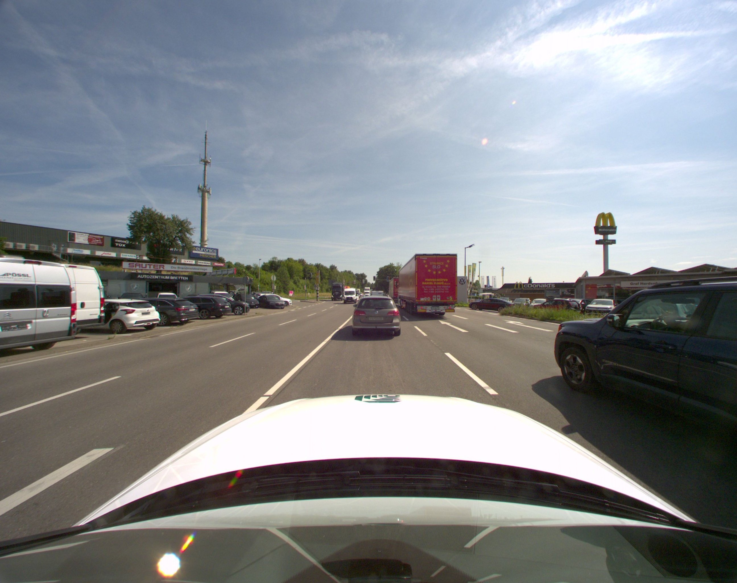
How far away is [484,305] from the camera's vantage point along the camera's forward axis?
92.0 feet

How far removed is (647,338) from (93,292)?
53.1ft

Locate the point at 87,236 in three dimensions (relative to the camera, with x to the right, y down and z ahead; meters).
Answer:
(-58.63, -10.87, 56.44)

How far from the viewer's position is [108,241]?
5896 centimetres

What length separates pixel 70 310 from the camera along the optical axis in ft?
28.3

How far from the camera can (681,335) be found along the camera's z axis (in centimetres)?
283

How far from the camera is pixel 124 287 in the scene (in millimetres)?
26103

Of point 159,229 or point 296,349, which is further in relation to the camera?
point 159,229

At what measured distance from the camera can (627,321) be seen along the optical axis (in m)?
3.40

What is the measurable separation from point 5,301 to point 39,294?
69 centimetres

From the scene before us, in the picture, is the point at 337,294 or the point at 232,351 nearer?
the point at 232,351

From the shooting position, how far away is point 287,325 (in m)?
14.1

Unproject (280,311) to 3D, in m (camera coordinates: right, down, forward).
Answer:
(-9.31, 2.11, 27.65)

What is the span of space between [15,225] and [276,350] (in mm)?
75058

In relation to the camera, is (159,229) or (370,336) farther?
(159,229)

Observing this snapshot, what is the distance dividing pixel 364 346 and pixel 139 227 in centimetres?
5772

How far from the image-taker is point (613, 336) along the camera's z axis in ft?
11.8

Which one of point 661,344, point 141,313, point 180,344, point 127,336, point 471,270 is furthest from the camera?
point 471,270

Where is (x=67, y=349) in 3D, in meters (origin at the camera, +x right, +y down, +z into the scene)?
(-9.07, 1.73, 8.16)

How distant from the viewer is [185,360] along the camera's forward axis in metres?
6.81

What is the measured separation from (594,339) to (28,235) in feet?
267

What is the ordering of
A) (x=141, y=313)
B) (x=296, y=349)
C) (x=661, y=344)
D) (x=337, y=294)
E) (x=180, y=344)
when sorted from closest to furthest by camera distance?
(x=661, y=344)
(x=296, y=349)
(x=180, y=344)
(x=141, y=313)
(x=337, y=294)

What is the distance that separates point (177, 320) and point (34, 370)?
351 inches
